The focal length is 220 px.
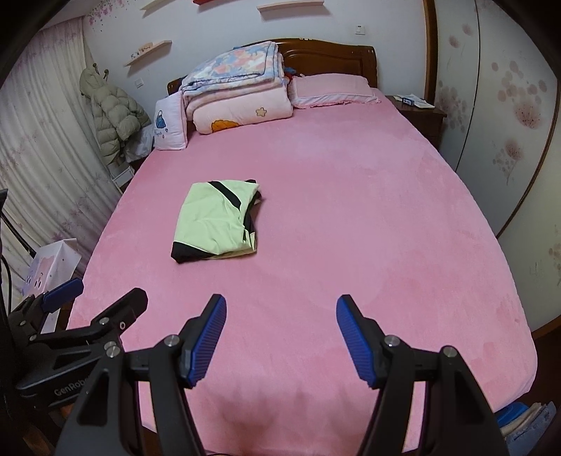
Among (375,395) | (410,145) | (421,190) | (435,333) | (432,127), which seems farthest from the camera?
(432,127)

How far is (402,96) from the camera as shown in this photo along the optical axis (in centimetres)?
132.0

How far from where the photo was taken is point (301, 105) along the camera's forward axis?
123.1cm

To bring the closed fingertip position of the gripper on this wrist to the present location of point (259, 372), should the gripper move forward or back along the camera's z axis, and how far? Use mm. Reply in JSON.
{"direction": "forward", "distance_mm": 249}

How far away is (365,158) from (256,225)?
527 millimetres

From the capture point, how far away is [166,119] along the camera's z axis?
104.5cm

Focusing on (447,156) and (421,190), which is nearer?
(421,190)

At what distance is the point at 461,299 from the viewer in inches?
15.09

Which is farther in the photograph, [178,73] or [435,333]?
[178,73]

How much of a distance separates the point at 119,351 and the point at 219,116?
53.37 inches

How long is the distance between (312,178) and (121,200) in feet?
3.42

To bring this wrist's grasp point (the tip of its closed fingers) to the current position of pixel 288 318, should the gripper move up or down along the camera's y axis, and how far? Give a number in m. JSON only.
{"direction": "down", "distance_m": 0.131}

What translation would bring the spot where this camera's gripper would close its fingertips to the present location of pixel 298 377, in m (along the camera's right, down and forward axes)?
(0.030, 0.232, 0.232)

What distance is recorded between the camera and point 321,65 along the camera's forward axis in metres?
1.24

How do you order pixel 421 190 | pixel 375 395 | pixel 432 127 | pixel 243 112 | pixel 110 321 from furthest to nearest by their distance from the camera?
pixel 432 127 > pixel 243 112 > pixel 421 190 > pixel 375 395 > pixel 110 321

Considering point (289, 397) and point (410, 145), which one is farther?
point (410, 145)

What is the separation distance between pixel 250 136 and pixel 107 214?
1.57 m

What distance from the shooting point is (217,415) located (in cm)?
32.2

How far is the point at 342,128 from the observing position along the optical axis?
974 millimetres

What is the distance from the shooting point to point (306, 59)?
120.3 cm

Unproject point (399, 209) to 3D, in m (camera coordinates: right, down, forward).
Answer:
(0.366, -0.100, 0.598)

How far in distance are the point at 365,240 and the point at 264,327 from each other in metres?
0.34

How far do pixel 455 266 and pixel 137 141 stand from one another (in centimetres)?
224.6

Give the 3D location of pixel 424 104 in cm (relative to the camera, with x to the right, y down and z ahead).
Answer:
(117.5, -113.0, 120.9)

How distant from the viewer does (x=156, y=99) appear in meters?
1.46

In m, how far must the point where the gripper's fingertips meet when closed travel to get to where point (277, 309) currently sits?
0.36

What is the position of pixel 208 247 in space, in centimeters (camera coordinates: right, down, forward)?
(-19.9, 1.6, 56.2)
